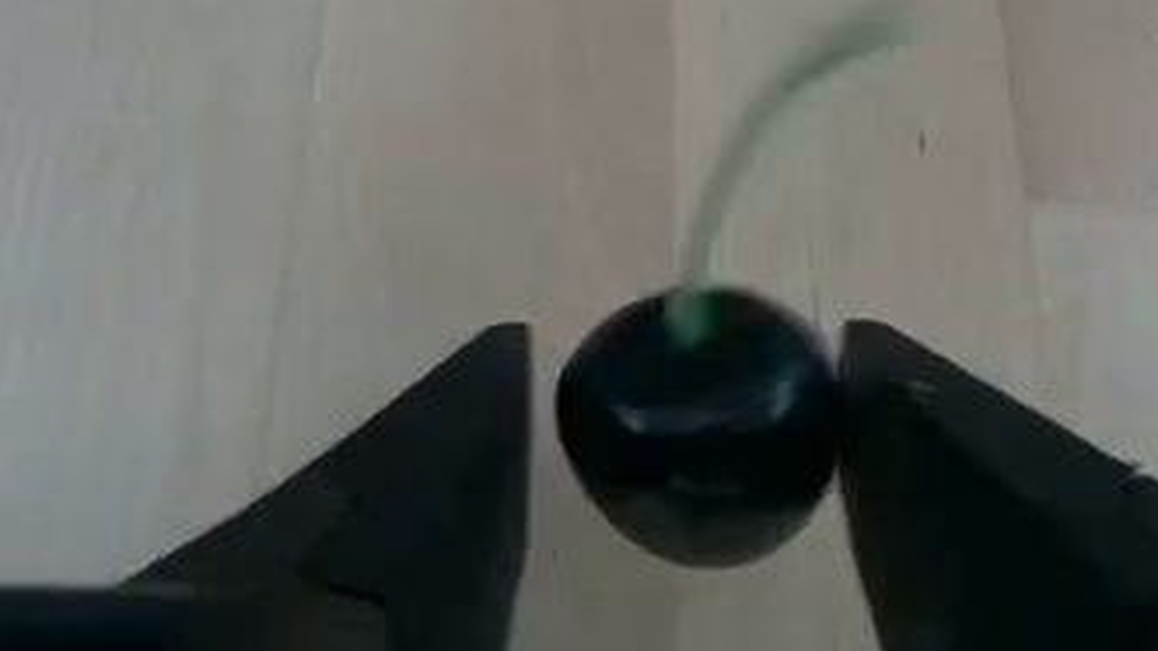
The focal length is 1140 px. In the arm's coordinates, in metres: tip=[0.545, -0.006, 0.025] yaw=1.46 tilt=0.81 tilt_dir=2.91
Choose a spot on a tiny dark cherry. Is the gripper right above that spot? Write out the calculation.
Tiny dark cherry: at (697, 442)
Going straight down, the gripper lands at: (667, 381)
Offset right in the image ≈ -0.001 m
Offset up in the image ≈ -0.010 m
Image right, in the arm's axes = (cos(yaw), sin(yaw)) = (cos(1.46), sin(1.46)) = (0.111, 0.994)
Image up, in the arm's axes = (-sin(yaw), cos(yaw)) = (-0.994, 0.111)
Move = offset right · image right + offset up · image up = -0.001 · (0.111, 0.994) + (-0.010) · (-0.994, 0.111) = (0.010, -0.002) m
New position = tip + move = (0.545, -0.006) + (0.010, -0.002) = (0.555, -0.008) m
Length of the move = √(0.010² + (-0.002)²) = 0.010 m
Lined up (within 0.02 m)? 0.010 < 0.02, so yes
